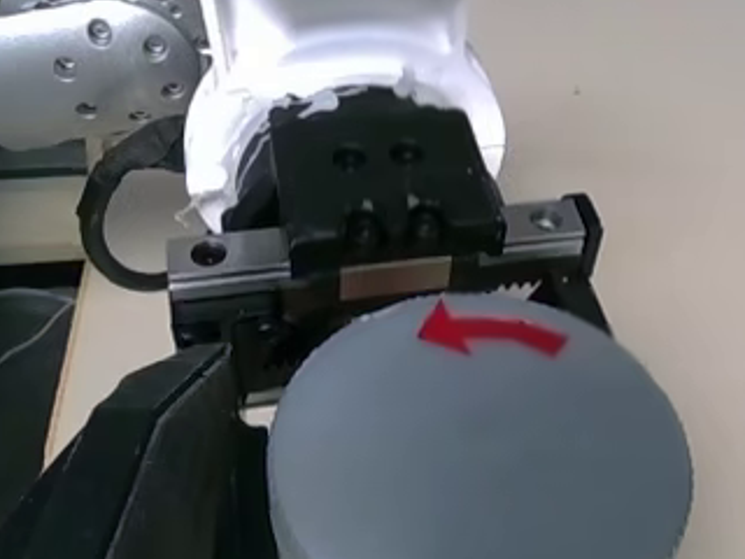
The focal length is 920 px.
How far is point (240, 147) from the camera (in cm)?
18.3
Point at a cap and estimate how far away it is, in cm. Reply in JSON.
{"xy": [476, 464], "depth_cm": 10.8}
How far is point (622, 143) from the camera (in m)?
0.47
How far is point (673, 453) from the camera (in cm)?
10.9
